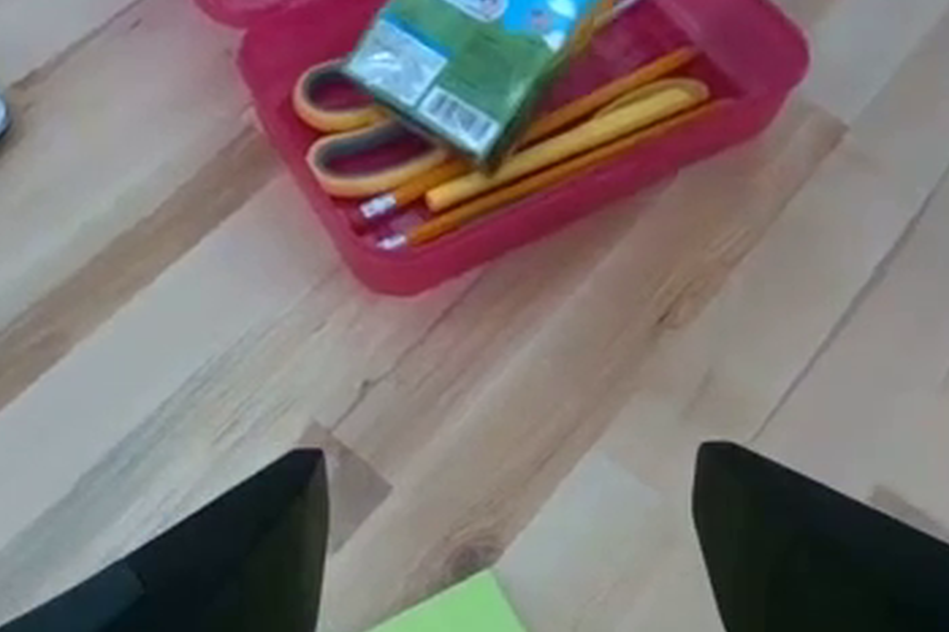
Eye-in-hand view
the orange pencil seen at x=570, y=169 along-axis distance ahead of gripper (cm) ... 28
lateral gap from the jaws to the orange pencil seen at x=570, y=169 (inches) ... 2 right
